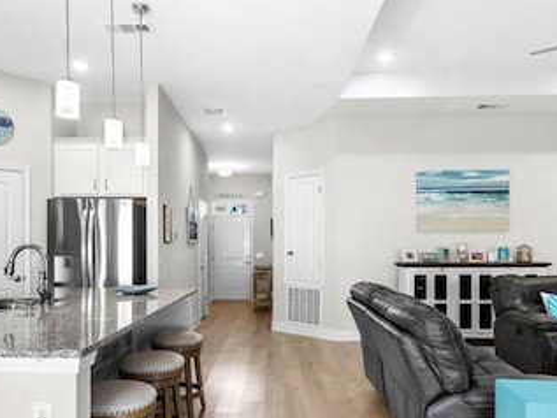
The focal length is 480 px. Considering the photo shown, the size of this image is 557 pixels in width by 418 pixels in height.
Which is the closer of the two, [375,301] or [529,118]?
[375,301]

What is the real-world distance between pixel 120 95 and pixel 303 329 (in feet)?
12.6

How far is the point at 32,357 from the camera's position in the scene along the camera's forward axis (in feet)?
5.01

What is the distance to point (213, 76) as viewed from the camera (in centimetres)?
509

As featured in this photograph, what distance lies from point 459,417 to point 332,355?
3.20 meters

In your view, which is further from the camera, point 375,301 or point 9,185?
point 9,185

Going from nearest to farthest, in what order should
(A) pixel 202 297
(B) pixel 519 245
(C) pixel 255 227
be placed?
1. (B) pixel 519 245
2. (A) pixel 202 297
3. (C) pixel 255 227

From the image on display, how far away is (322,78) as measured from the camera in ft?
16.9

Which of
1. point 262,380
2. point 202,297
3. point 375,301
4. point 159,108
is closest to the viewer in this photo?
point 375,301

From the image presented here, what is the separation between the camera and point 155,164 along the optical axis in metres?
5.11

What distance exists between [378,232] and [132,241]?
10.6 ft

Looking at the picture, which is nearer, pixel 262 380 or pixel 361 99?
pixel 262 380

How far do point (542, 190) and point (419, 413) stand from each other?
5.06m

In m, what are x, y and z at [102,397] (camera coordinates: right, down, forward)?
(-0.74, 0.79, 1.92)

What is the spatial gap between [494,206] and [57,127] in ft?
18.2

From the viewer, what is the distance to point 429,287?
5.94 metres

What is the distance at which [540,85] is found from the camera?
5800mm

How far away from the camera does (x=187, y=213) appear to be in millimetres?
7061

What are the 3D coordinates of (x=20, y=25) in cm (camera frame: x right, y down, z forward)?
(-203, -142, 388)

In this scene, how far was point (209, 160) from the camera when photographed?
9.90 meters

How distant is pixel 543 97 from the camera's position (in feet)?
19.3

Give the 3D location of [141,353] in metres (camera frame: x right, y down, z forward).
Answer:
(-0.81, 0.85, 2.73)

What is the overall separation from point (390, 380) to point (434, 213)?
150 inches
